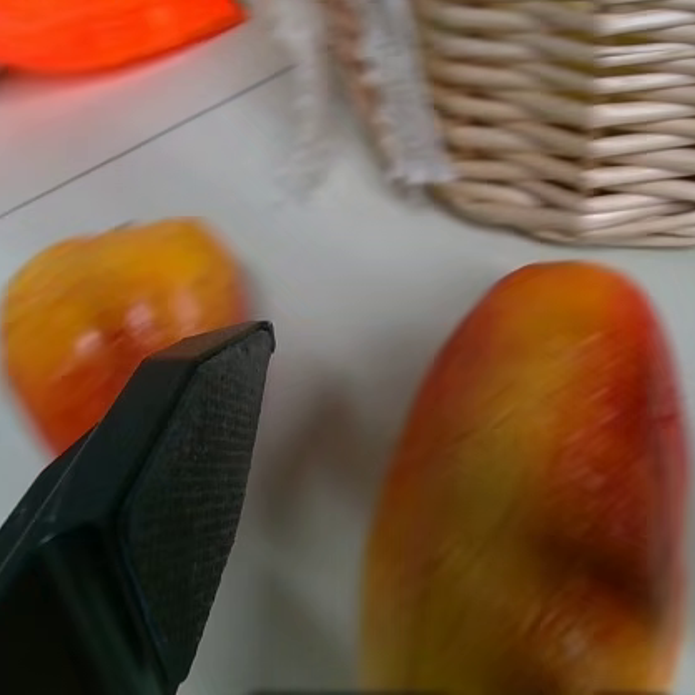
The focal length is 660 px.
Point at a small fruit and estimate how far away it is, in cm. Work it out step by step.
Pixel: (110, 313)
Opposite edges: (8, 382), (213, 234)
Size in the image = sqrt((213 - 8)^2 + (382 - 234)^2) = 253 px
Physical size ≈ 5.5 cm
Distance from the camera = focal length * physical size / size in the image = 660 * 5.5 / 253 = 14.3 cm
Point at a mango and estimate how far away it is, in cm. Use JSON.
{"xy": [542, 479], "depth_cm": 9.9}
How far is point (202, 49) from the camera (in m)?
0.29
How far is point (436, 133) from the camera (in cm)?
17.5
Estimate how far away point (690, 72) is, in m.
0.15
